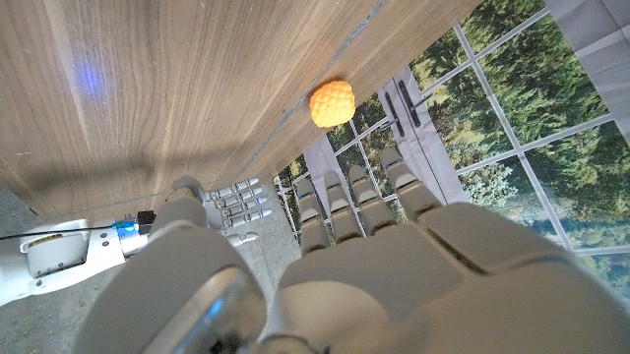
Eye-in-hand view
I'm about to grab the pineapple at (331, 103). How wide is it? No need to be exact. Around 10 cm.
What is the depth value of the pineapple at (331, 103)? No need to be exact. Around 45 cm.
